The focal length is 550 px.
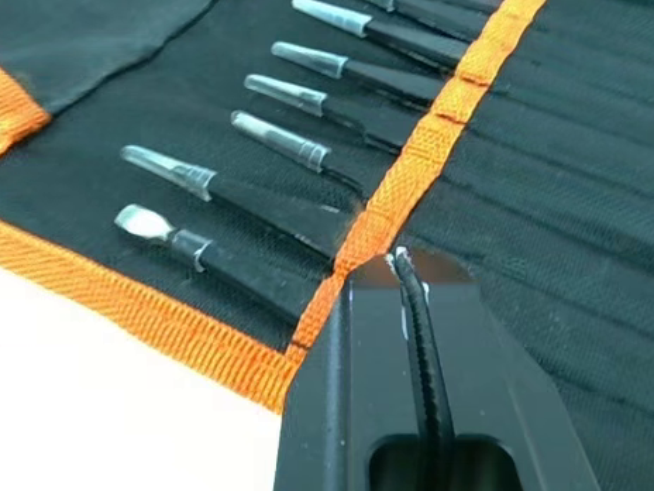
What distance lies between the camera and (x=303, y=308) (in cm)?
10.1

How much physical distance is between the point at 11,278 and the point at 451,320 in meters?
0.090

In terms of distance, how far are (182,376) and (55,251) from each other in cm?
4.0

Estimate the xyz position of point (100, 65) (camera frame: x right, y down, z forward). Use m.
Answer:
(-0.059, -0.047, 0.143)

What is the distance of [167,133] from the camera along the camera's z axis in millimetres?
130

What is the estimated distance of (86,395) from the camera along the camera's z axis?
100 mm

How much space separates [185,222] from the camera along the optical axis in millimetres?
116

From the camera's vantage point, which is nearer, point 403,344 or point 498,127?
point 403,344

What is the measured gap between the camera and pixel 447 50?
138 millimetres

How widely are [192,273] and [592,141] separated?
0.091m

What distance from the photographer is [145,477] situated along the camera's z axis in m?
0.092

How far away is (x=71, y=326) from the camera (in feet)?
0.352

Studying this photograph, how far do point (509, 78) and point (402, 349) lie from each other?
0.301ft

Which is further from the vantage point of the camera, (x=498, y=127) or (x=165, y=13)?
(x=165, y=13)

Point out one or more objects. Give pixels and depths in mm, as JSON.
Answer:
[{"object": "tweezers", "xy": [303, 86], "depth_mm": 137}]

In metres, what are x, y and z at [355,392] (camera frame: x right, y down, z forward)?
(0.003, 0.016, 0.061)

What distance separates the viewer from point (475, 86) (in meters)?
0.131

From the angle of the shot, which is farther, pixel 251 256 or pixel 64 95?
pixel 64 95
